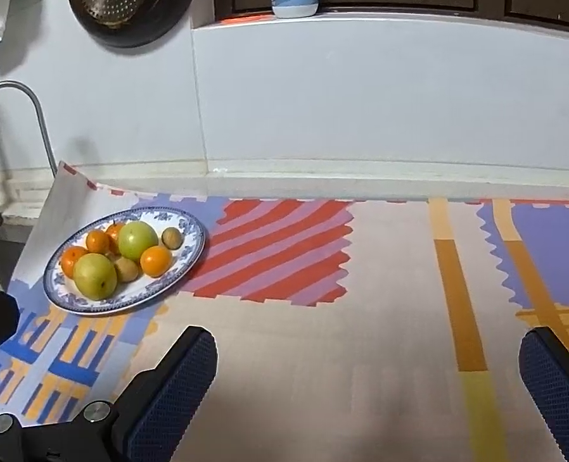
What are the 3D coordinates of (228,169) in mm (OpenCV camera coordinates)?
(-82, -87, 552)

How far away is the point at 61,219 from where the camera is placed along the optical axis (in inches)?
20.48

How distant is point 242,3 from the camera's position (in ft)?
1.587

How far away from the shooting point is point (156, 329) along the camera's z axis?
14.07 inches

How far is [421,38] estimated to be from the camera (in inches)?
15.61

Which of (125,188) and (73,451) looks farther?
(125,188)

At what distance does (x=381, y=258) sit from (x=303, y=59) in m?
0.257

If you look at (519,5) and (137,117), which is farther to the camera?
(137,117)

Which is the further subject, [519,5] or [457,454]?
[519,5]

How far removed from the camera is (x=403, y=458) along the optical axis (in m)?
0.221

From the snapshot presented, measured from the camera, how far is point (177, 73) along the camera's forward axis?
0.491 metres

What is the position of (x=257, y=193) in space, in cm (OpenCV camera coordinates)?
(-3.8, -5.1, 54.2)

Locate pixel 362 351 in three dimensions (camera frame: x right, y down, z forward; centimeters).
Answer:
(6.2, 10.1, 31.1)

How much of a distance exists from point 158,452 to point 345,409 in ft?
0.711

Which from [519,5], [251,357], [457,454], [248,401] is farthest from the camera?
[519,5]

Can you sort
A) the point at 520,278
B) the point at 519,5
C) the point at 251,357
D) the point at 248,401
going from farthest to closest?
the point at 519,5, the point at 520,278, the point at 251,357, the point at 248,401

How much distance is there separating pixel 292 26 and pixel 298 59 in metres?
0.043

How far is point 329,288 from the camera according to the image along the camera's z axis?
384mm

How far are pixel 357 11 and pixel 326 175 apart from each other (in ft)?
0.736

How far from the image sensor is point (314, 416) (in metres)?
0.262

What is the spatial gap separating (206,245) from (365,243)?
19.0 cm

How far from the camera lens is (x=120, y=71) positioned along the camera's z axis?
0.507m

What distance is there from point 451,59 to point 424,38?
0.134 ft
